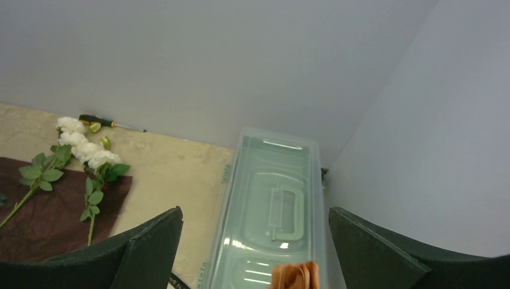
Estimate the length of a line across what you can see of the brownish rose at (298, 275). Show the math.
Physical size ≈ 4.1 cm
Opposite edges: (272, 275), (318, 275)
Size in pixels = 318 - 272 = 46 px
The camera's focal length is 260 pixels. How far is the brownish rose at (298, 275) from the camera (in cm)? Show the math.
Depth = focal length · physical size / size in pixels = 260 · 4.1 / 46 = 23.2 cm
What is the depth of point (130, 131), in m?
0.825
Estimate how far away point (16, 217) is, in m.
0.609
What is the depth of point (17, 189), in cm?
64.4
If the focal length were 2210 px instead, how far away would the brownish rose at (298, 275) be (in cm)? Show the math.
Depth = focal length · physical size / size in pixels = 2210 · 4.1 / 46 = 197.0 cm
